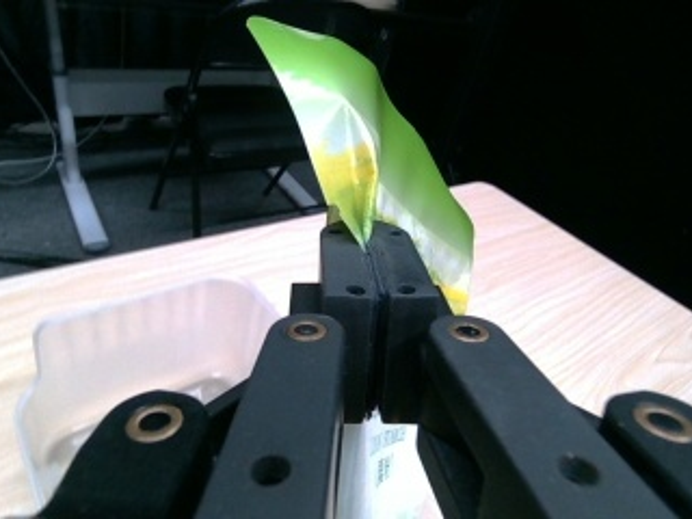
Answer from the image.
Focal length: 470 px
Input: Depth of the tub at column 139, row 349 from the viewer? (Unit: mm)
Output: 298 mm
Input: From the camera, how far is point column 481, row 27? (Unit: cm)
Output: 133 cm
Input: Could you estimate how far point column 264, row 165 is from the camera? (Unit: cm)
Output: 123 cm
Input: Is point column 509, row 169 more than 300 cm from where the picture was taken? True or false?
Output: false
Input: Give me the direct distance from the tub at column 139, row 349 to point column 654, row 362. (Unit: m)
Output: 0.48 m
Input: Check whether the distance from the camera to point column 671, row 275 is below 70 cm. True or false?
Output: false
